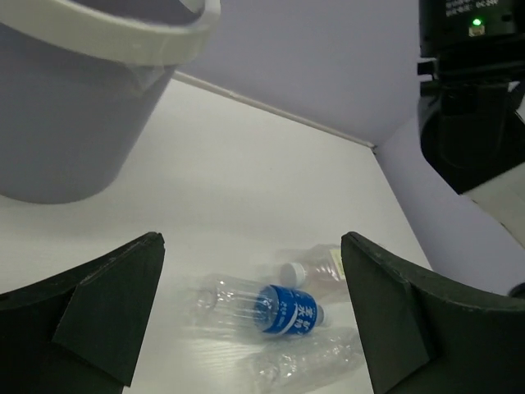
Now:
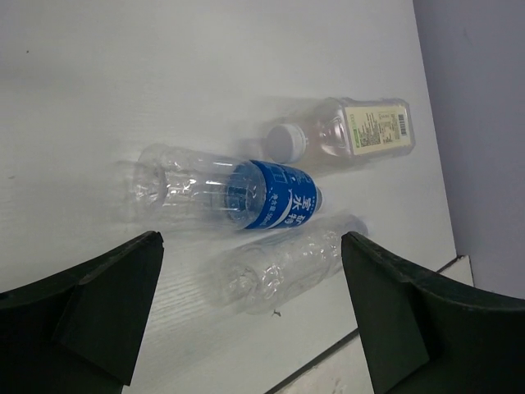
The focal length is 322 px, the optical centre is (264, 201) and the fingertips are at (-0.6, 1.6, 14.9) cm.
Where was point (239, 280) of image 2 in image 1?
[265, 371]
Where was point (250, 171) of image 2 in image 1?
[268, 290]
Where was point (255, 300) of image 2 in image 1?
[277, 385]
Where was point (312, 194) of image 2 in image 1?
[312, 305]
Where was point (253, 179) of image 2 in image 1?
[270, 295]
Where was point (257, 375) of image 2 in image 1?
out of view
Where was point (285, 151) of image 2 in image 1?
[292, 280]
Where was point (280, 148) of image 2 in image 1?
[289, 279]
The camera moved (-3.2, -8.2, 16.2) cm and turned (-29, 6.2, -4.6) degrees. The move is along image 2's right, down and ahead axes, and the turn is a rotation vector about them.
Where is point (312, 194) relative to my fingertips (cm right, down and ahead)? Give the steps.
In image 1: (312, 305)
Lens distortion: small
Without the rotation = (312, 305) rotated by (29, -6.2, 4.6) degrees = (274, 140)
Shift in y = 140 - 194 = -54 px
Pixels from centre = 140 - 201 = -61 px
Depth = (focal length * move down - pixels from centre * move ahead) / shift = (322 * (-8.2) - (-61) * 16.2) / (-54) = (-2640.4 - (-988.2)) / (-54) = -1652.2 / (-54) = 30.6 cm
Right of the camera = (x - centre x) * depth / focal length = (312 - 264) * 30.6 / 322 = 4.6 cm
Down from the camera = (y - centre y) * depth / focal length = (194 - 201) * 30.6 / 322 = -0.7 cm
Offset = (right, down, depth) - fingertips = (4.6, -0.7, 30.6) - (-0.6, 1.6, 14.9) = (5.2, -2.3, 15.7) cm
Between the fingers? no
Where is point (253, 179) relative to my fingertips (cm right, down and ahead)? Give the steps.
In image 1: (270, 295)
Lens distortion: small
Without the rotation = (270, 295) rotated by (29, -6.2, 4.6) degrees = (234, 127)
Shift in y = 127 - 179 = -52 px
Pixels from centre = 127 - 201 = -74 px
Depth = (focal length * move down - pixels from centre * move ahead) / shift = (322 * (-8.2) - (-74) * 16.2) / (-52) = (-2640.4 - (-1198.8)) / (-52) = -1441.6 / (-52) = 27.7 cm
Right of the camera = (x - centre x) * depth / focal length = (253 - 264) * 27.7 / 322 = -0.9 cm
Down from the camera = (y - centre y) * depth / focal length = (179 - 201) * 27.7 / 322 = -1.9 cm
Offset = (right, down, depth) - fingertips = (-0.9, -1.9, 27.7) - (-0.6, 1.6, 14.9) = (-0.3, -3.5, 12.8) cm
Between the fingers? no
